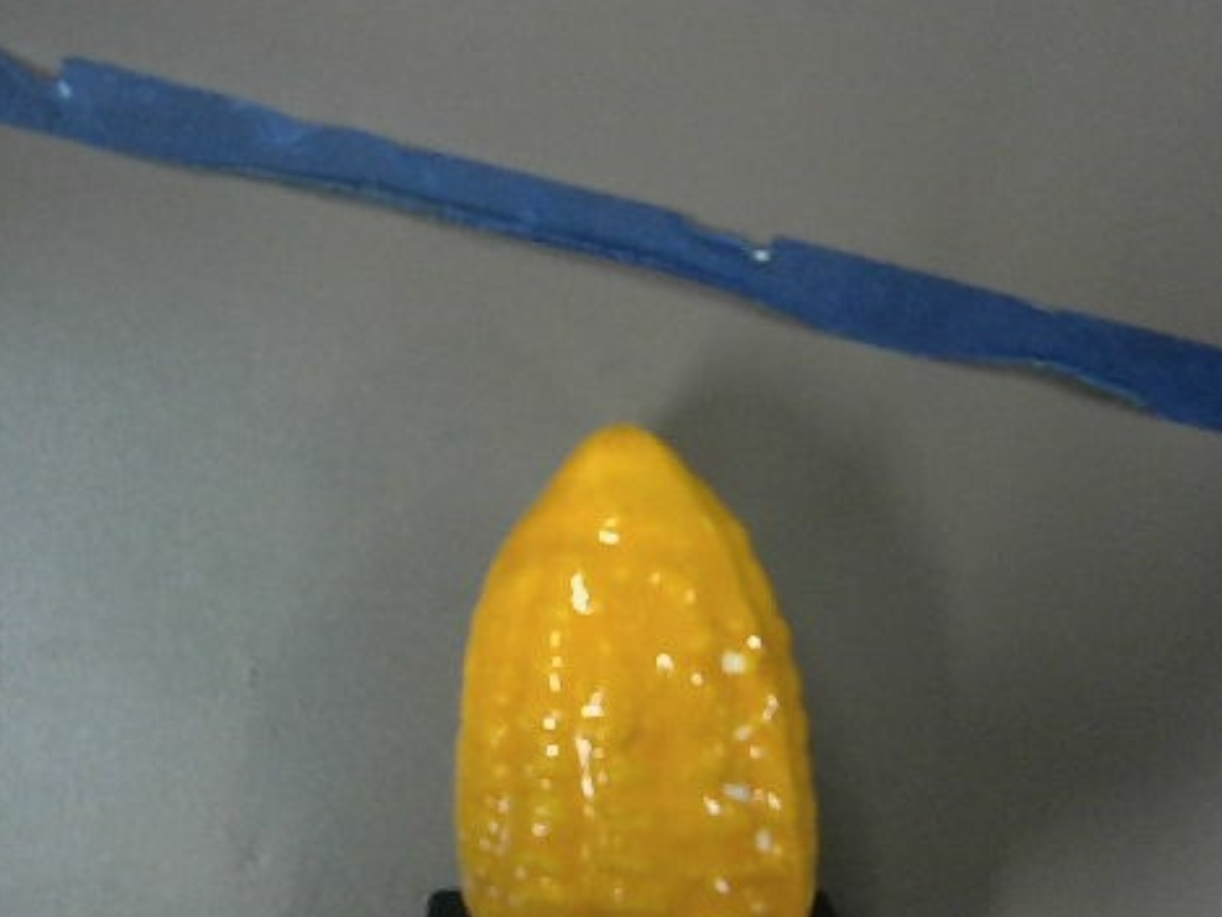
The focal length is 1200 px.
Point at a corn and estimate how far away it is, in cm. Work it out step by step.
Position in the image: (631, 751)
Endpoints: (457, 791), (809, 791)
Apparent size = 809 - 457 = 352 px
Actual size ≈ 3.8 cm
Depth = focal length × actual size / apparent size = 1200 × 3.8 / 352 = 13.0 cm
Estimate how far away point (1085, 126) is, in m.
0.142
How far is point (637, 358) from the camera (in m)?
0.150
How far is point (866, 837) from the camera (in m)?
0.162
